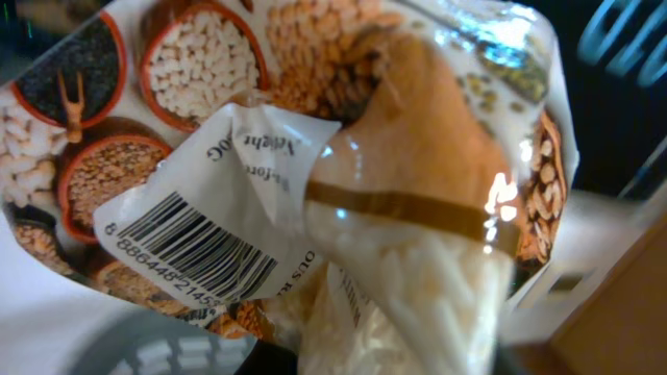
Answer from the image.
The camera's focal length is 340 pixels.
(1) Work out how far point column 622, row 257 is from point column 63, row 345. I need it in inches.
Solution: My estimate is 41.6 inches.
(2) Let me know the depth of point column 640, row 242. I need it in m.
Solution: Around 0.732 metres.
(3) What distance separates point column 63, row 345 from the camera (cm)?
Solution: 43.2 centimetres.
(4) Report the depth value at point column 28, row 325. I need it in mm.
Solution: Somewhere near 401 millimetres.
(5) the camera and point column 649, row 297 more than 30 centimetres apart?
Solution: Yes
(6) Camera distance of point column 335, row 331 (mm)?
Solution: Roughly 69 millimetres from the viewpoint.
